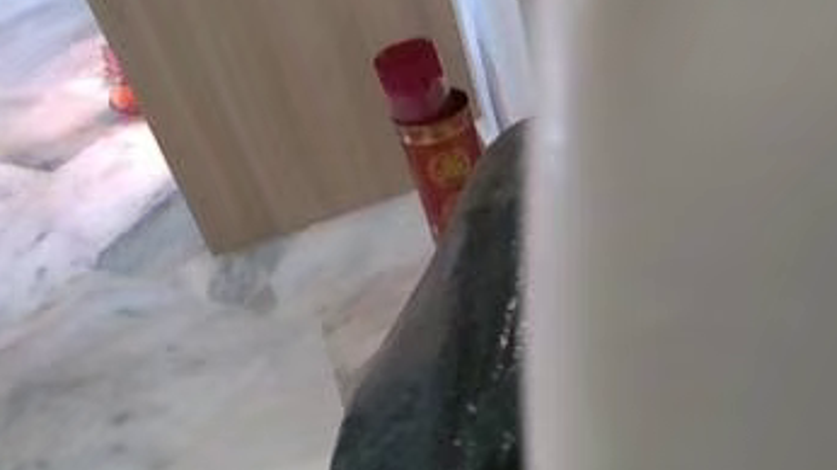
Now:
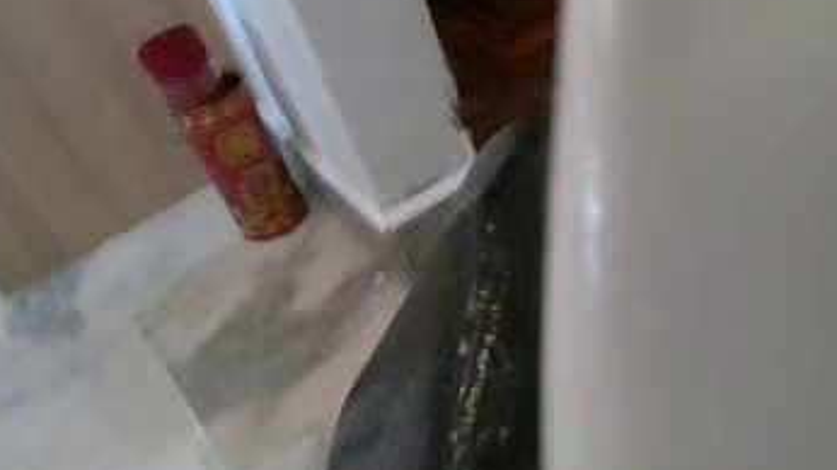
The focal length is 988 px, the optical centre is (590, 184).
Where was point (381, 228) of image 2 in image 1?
hidden
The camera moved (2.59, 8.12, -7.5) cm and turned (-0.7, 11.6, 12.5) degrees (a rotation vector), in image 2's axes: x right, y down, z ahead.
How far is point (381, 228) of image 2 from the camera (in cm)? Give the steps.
In image 1: hidden, so can't triangulate
Depth by eye ≈ 118.5 cm
